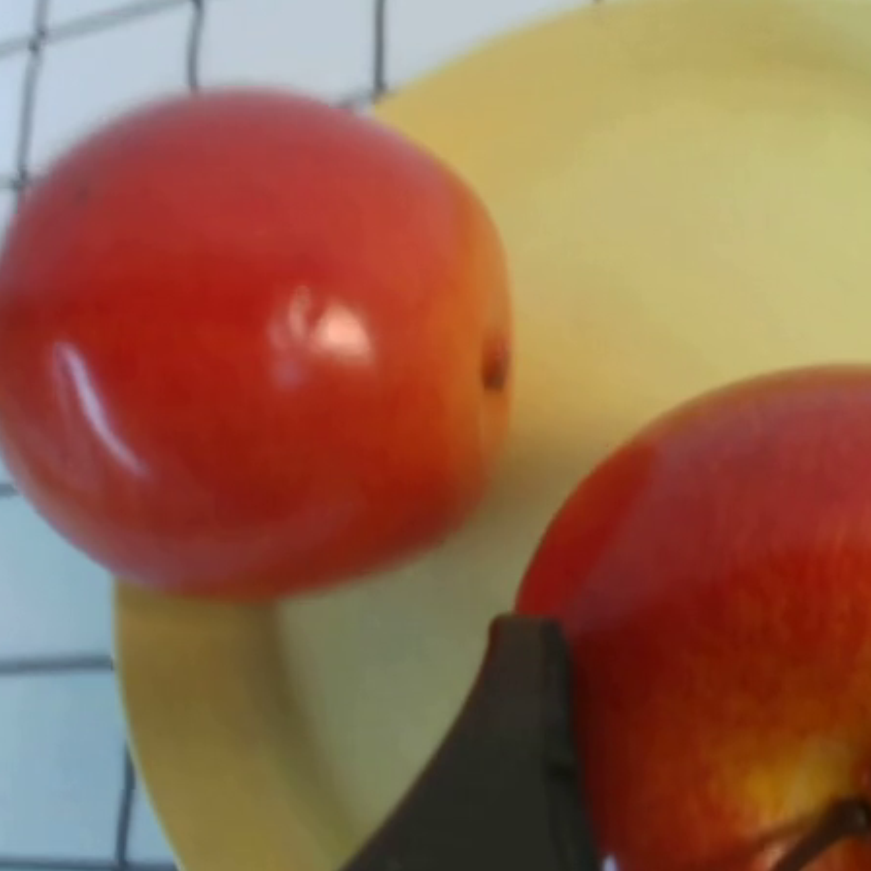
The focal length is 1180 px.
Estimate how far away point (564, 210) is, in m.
0.219
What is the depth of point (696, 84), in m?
0.210
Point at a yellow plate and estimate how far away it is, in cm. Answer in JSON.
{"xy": [737, 183], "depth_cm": 20.8}
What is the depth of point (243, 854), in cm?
19.3
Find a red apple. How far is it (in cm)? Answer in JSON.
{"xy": [247, 312], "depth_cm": 14.5}
